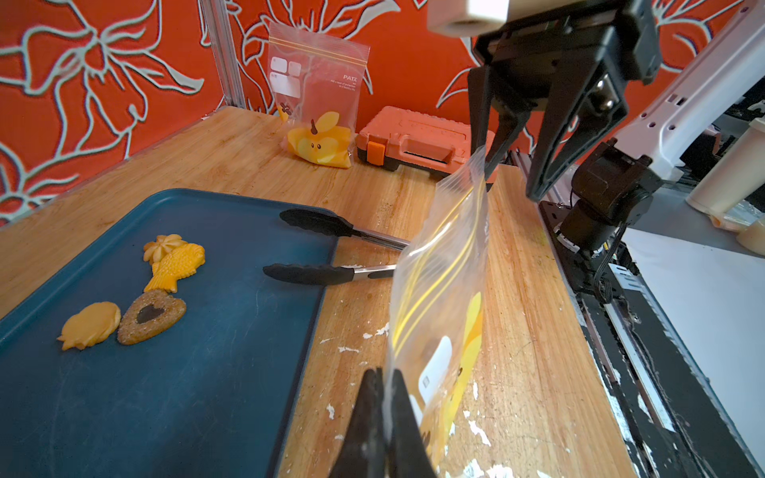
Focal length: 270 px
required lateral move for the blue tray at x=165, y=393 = Left
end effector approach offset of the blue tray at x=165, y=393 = 0.08 m
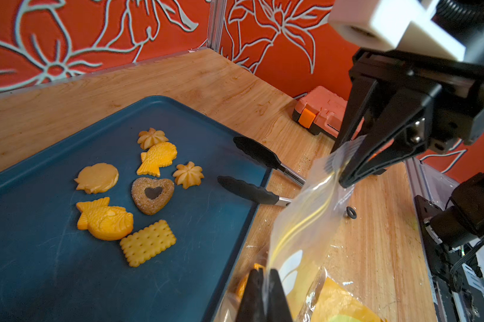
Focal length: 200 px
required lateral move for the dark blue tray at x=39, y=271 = Left
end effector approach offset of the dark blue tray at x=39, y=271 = 0.06 m
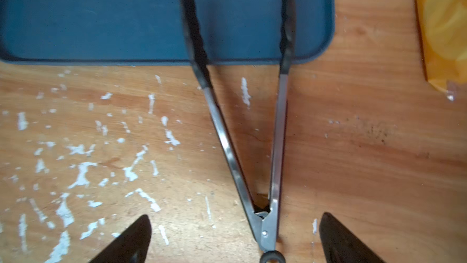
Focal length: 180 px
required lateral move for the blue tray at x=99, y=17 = Left
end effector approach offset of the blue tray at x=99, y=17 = 0.17 m
